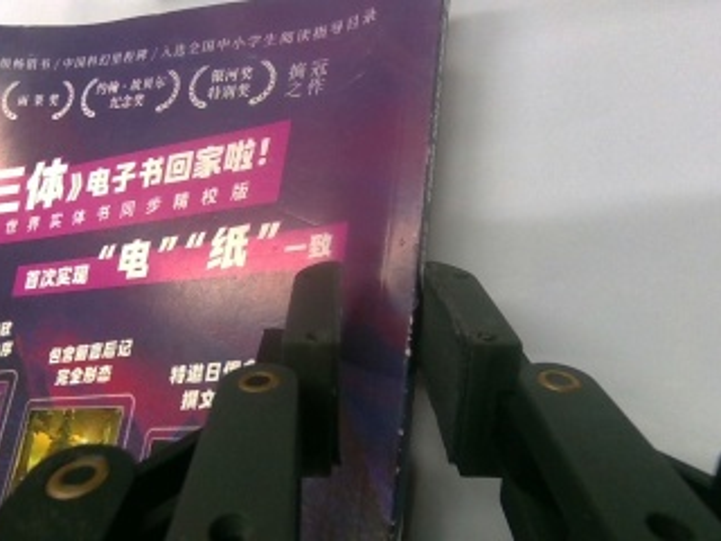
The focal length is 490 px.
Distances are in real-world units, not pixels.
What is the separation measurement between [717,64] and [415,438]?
10.5 centimetres

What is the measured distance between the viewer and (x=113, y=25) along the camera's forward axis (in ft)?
0.539

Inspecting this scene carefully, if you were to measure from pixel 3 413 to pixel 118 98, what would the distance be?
0.101m

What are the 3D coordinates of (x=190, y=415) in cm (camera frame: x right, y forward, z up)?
(-3.7, 10.5, -3.2)

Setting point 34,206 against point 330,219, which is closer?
point 330,219

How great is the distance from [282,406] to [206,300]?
5.8 cm

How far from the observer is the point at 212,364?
107mm

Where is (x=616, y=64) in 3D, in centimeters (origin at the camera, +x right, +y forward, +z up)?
(6.1, 11.9, 4.9)

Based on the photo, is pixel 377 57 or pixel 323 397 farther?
pixel 377 57

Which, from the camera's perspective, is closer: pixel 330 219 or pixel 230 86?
pixel 330 219

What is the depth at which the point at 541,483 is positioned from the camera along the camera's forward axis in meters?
0.066

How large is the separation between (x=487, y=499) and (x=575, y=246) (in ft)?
0.193

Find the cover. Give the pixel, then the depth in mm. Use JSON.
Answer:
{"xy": [201, 226], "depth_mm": 123}

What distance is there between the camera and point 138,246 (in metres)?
0.130

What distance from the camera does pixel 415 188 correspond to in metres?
0.099

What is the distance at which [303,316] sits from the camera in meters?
0.079

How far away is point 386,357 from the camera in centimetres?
9.2

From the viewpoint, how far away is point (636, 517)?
0.156 ft
